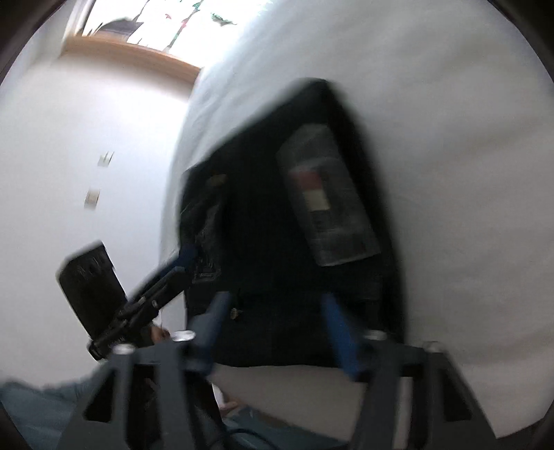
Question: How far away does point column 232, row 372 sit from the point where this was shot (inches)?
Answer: 10.0 in

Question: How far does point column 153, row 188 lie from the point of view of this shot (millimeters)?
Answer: 1260 mm

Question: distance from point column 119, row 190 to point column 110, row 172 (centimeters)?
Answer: 16.0 cm

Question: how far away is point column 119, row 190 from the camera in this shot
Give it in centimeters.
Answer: 106.6 cm

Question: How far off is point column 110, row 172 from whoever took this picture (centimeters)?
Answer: 104.0 cm

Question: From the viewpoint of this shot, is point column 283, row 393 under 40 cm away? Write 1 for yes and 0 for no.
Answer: 1

